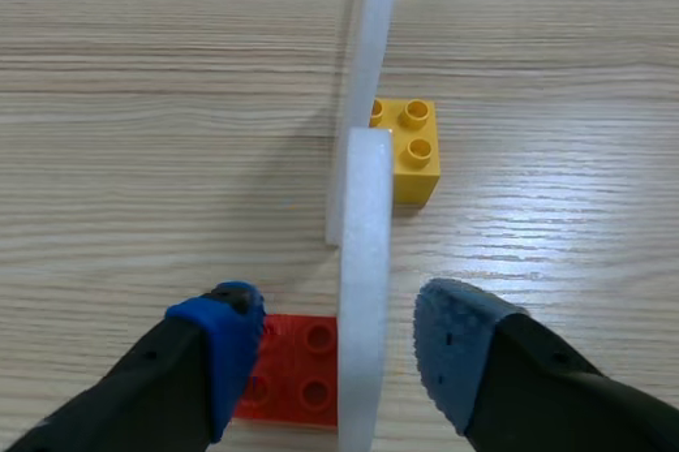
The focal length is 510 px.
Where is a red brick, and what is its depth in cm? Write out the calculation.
Location: (295, 377)
Edge pixels: (285, 423), (296, 315)
Apparent size = √((296 - 285)² + (423 - 315)²) = 109 px
Real size ≈ 3.3 cm
Distance = focal length · real size / apparent size = 510 · 3.3 / 109 = 15.4 cm
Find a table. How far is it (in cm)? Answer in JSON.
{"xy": [74, 116], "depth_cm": 21.9}
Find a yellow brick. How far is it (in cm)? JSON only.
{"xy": [405, 151], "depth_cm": 17.5}
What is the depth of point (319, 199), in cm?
20.1
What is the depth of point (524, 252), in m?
0.191
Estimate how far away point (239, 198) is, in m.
0.202
